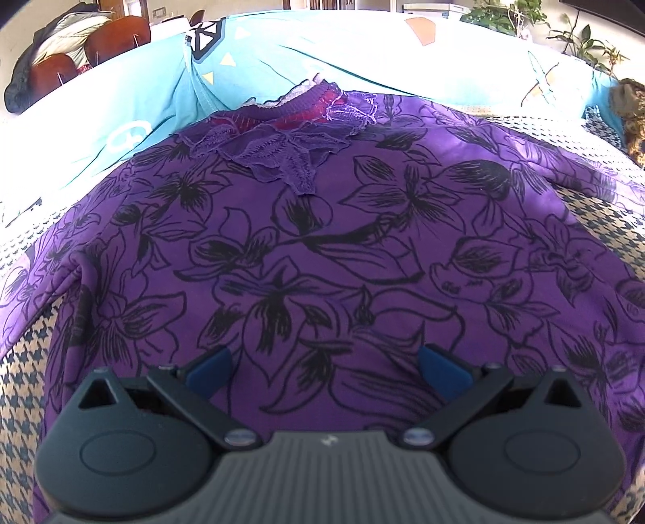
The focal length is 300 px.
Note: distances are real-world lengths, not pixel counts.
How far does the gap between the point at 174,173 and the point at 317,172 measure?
0.514ft

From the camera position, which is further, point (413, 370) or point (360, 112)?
point (360, 112)

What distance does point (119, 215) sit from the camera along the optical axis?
22.6 centimetres

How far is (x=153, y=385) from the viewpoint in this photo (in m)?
0.077

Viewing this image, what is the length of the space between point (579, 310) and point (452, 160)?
0.178 meters

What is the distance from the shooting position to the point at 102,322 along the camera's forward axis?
0.557 ft

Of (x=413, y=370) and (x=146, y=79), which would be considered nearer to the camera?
(x=413, y=370)

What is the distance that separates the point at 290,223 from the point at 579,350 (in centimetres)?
22.2

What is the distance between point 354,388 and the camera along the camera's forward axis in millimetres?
139

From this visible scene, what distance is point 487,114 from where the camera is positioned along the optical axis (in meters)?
0.396

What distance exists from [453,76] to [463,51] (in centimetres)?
6.1

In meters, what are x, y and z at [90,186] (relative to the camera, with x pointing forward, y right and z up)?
(0.309, -0.336, 0.130)

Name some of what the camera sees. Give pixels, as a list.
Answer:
- houndstooth sofa seat (23, 362)

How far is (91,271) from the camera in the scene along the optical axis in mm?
177

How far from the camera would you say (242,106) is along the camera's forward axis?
1.046ft

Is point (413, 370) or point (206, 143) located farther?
point (206, 143)

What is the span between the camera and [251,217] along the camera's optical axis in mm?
225

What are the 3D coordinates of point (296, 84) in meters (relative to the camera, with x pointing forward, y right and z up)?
(0.344, -0.044, 0.262)
